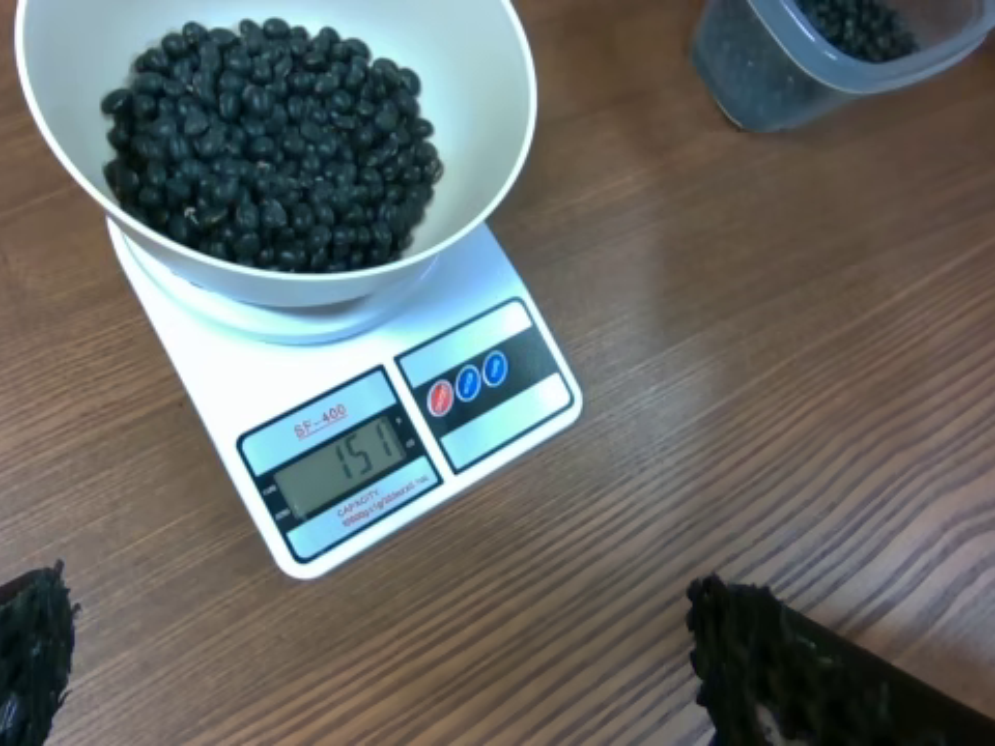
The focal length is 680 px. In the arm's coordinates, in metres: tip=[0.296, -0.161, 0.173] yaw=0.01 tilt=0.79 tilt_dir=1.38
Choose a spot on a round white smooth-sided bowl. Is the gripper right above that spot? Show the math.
Round white smooth-sided bowl: pixel (492, 104)
Where the gripper would land: (308, 597)
Offset right in the image ≈ 0.055 m
Offset up in the image ≈ 0.178 m
Image right, in the arm's axes = (cos(yaw), sin(yaw)) = (cos(0.01), sin(0.01)) = (1.000, 0.010)
Image up, in the arm's axes = (-sin(yaw), cos(yaw)) = (-0.010, 1.000)
Move = offset right * image right + offset up * image up = 0.055 * (1.000, 0.010) + 0.178 * (-0.010, 1.000) = (0.053, 0.179) m
Goal = tip + move = (0.296, -0.161) + (0.053, 0.179) = (0.349, 0.018) m
Distance to move = sqrt(0.053^2 + 0.179^2) = 0.187 m
Lined up (within 0.02 m)? 0.187 >= 0.02, so no
